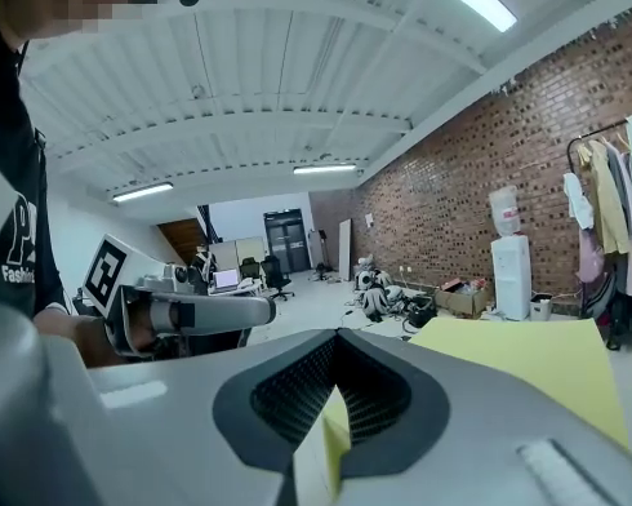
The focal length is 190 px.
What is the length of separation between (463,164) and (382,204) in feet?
6.463

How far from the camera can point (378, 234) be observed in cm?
412.5

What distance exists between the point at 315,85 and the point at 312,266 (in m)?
5.758

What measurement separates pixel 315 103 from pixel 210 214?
5730 mm

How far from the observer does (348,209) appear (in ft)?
17.751

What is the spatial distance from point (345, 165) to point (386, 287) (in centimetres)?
233.5

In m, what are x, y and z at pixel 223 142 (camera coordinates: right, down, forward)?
(-1.434, -1.622, 2.580)

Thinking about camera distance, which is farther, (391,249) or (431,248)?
(391,249)

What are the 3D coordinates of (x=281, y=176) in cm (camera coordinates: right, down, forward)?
(-75.6, -162.6, 397.9)

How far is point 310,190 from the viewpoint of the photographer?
14.136ft

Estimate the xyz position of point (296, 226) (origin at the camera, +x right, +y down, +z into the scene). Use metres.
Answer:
(-0.708, -0.917, 6.773)

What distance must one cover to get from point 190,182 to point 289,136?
7.189 feet

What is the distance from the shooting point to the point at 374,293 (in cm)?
258.6

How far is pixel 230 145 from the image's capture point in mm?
2697

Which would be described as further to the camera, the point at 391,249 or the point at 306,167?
the point at 391,249

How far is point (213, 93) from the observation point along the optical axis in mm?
1592

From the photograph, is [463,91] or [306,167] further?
[306,167]

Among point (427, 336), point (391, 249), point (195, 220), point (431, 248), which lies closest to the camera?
point (427, 336)

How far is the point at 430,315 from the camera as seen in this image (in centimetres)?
203.8

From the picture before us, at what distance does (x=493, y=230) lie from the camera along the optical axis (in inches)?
66.52

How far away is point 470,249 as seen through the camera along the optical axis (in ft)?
6.734

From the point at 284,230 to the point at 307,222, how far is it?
86.4cm

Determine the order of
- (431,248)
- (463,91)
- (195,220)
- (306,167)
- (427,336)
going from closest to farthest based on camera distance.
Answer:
1. (427,336)
2. (463,91)
3. (431,248)
4. (306,167)
5. (195,220)
